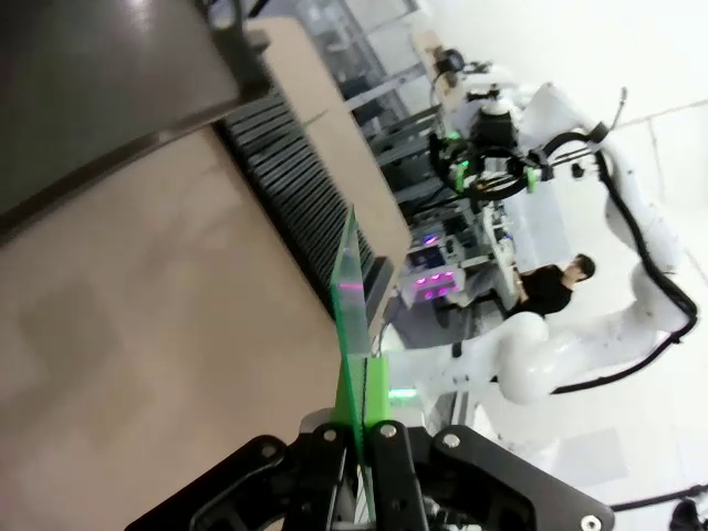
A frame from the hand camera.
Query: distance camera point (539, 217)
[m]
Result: Around 2.35 m.
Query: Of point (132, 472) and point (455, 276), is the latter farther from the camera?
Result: Yes.
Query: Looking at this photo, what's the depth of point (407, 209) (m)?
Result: Around 2.59 m.
